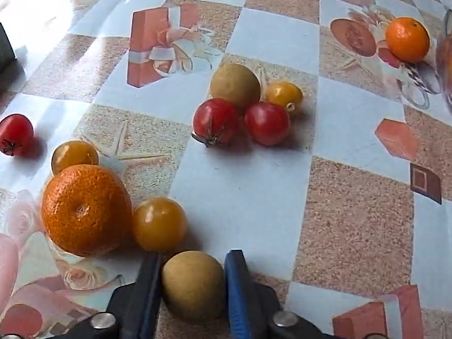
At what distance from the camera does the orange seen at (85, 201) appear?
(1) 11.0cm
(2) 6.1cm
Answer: (1)
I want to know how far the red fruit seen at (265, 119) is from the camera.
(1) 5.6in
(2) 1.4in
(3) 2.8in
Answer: (1)
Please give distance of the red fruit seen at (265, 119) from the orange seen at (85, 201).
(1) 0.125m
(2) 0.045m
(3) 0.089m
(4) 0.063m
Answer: (3)
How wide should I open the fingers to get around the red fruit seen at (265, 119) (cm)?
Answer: 2.1cm
